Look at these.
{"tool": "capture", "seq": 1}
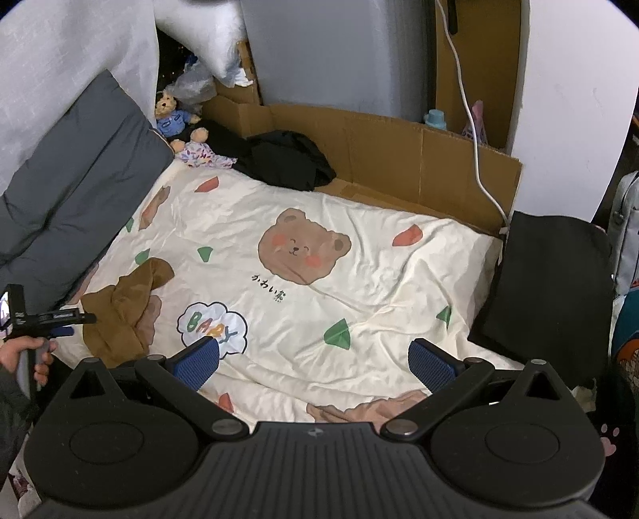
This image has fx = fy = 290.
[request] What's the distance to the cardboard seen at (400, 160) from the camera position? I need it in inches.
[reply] 26.6
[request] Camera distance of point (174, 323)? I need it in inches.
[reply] 23.5
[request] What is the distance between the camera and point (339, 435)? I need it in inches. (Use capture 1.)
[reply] 2.1
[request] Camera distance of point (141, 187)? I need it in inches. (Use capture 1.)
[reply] 31.7
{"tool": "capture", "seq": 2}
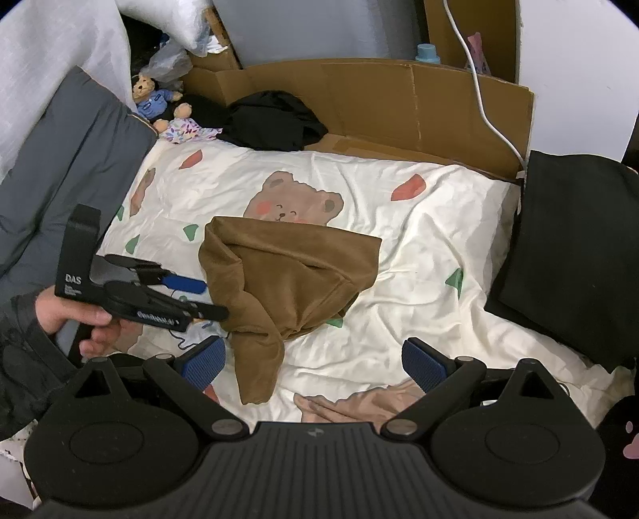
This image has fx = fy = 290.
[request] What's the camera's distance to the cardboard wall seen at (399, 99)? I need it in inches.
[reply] 20.5
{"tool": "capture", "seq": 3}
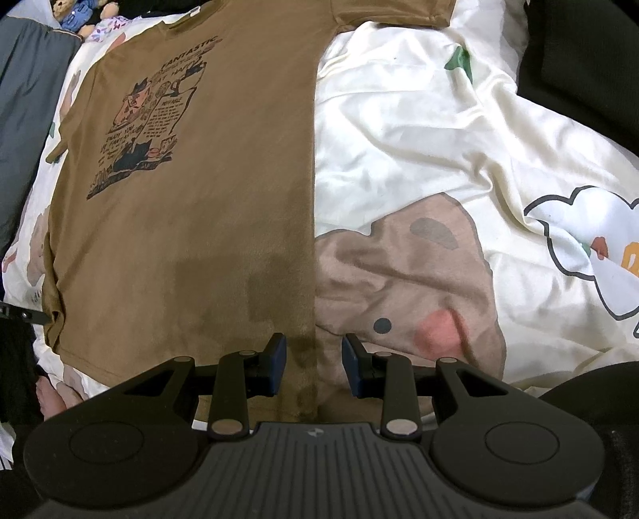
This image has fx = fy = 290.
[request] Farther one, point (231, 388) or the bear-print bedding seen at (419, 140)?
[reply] bear-print bedding seen at (419, 140)
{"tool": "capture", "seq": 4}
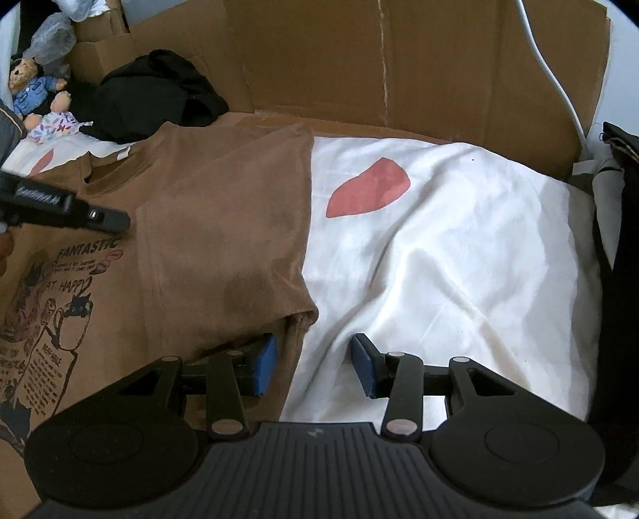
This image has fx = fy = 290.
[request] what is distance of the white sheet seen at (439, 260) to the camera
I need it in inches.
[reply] 7.4
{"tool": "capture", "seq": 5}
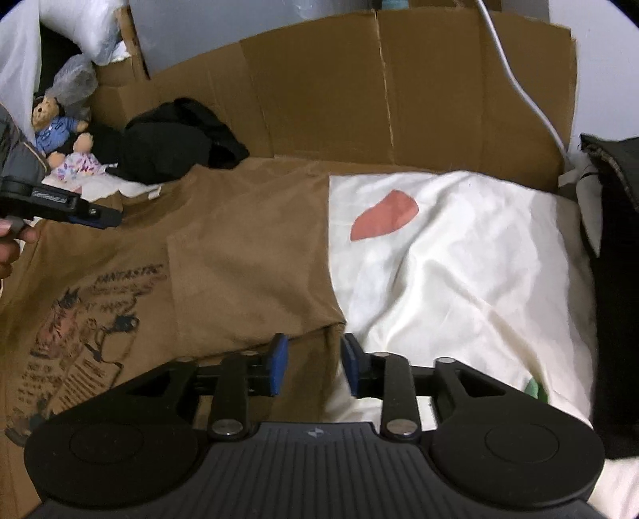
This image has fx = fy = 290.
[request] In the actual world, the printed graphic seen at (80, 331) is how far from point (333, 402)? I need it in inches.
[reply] 11.2
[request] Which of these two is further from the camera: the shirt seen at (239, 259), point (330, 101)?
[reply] point (330, 101)
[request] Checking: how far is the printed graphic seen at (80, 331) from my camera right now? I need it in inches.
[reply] 9.8
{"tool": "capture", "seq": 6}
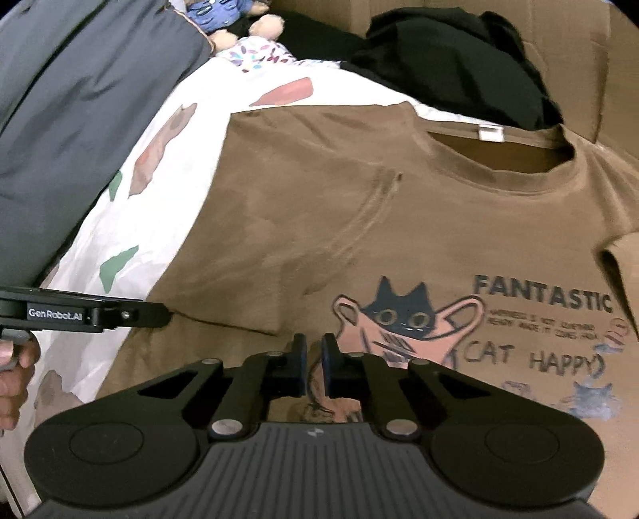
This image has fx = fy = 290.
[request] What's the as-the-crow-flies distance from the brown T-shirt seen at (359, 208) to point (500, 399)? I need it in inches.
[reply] 7.5
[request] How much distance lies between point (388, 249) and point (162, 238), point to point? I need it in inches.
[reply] 9.3
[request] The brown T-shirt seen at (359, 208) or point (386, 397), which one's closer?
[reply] point (386, 397)
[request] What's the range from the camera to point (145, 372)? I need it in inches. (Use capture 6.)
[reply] 7.2
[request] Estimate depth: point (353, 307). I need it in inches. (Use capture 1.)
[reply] 21.8
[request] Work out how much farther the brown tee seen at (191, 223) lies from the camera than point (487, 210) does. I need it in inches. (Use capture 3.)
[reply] 2.9
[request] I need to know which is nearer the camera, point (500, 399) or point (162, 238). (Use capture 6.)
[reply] point (500, 399)
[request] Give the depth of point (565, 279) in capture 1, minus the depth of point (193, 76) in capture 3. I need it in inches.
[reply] 2.6
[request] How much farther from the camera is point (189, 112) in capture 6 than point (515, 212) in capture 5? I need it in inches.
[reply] 4.5
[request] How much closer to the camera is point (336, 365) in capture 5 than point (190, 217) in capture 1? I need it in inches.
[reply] 23.7
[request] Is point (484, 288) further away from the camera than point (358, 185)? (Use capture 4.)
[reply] No
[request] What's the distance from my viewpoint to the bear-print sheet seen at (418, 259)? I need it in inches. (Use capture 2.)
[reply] 17.8
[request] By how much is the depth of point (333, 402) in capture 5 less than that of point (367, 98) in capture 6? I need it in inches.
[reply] 5.4
